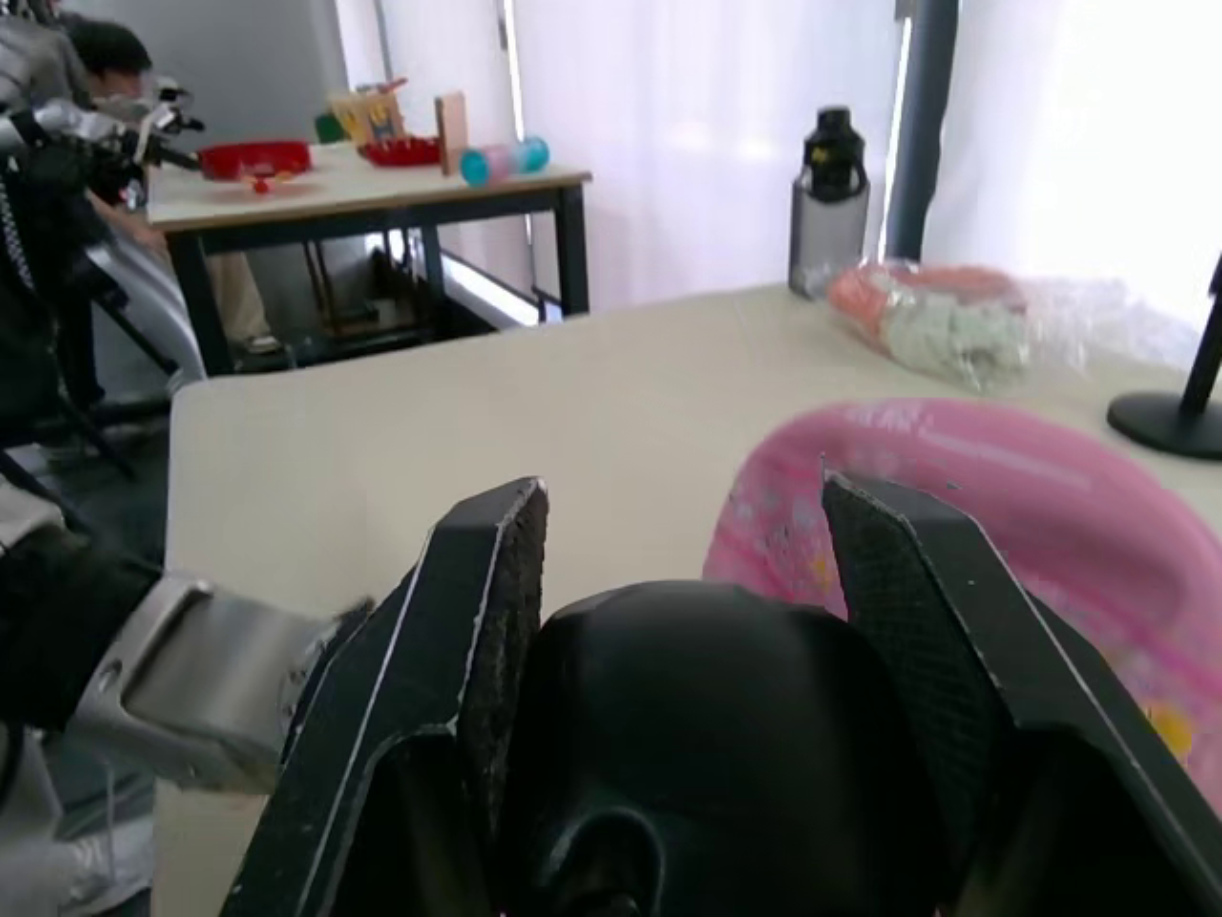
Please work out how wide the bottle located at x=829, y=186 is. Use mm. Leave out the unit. 84
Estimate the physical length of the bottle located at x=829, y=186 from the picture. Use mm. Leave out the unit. 200
